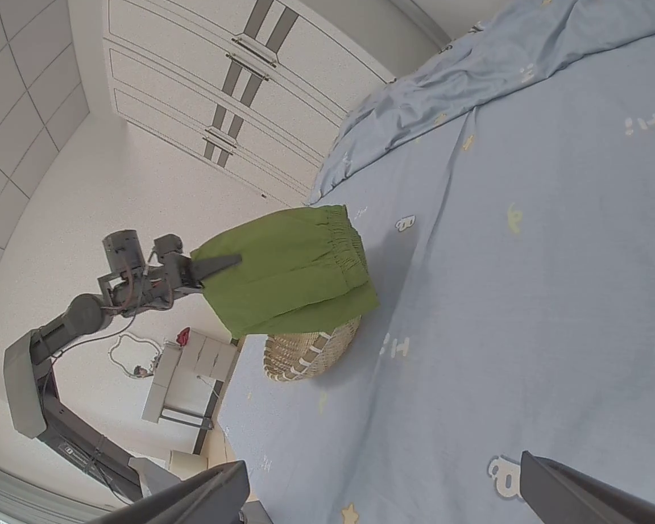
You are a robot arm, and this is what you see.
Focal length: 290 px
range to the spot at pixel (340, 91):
52.1 inches.
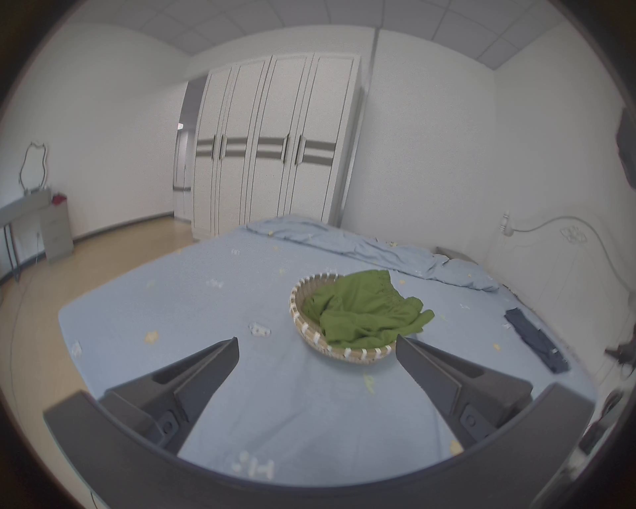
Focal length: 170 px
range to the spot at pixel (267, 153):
51.8 inches.
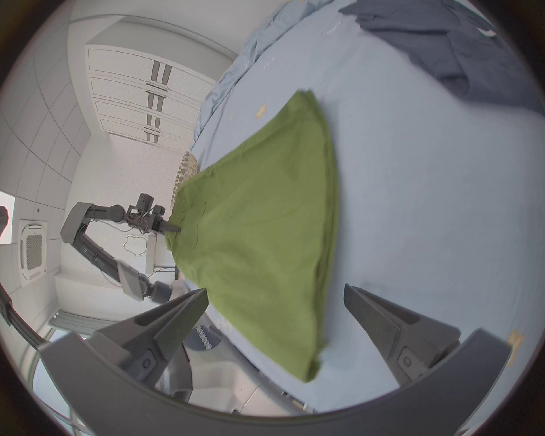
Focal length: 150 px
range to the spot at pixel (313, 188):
4.8 inches.
